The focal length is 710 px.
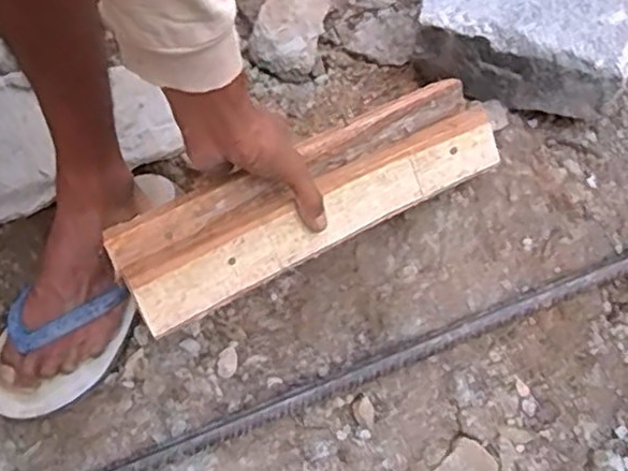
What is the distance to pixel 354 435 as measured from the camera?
0.631m

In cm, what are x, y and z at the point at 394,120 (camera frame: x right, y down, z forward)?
(7.2, -10.4, 63.7)

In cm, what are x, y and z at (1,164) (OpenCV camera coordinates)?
(-32.2, -7.3, 72.4)

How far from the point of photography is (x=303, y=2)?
797 mm

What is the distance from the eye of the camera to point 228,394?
26.20 inches

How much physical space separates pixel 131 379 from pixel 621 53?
54.4cm

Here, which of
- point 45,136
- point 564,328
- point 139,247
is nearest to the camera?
point 139,247

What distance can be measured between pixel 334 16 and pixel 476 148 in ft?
0.964

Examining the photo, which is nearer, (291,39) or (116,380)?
(116,380)

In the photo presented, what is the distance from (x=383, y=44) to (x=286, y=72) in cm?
11.8

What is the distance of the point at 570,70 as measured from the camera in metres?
0.642

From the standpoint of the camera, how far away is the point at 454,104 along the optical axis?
25.71 inches

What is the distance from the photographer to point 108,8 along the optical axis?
0.416 meters

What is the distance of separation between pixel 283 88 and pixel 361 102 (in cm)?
8.8

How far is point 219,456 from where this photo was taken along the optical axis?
24.41 inches

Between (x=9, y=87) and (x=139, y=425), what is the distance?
38.6cm

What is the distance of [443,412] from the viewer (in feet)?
2.081

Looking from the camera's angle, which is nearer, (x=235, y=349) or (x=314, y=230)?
(x=314, y=230)

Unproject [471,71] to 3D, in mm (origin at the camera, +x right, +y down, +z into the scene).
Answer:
(156, -162, 697)

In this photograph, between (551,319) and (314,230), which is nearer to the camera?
(314,230)

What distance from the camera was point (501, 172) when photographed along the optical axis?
70.2cm

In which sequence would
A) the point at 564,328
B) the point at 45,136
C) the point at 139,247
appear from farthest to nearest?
the point at 45,136 → the point at 564,328 → the point at 139,247

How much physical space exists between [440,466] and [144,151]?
419mm
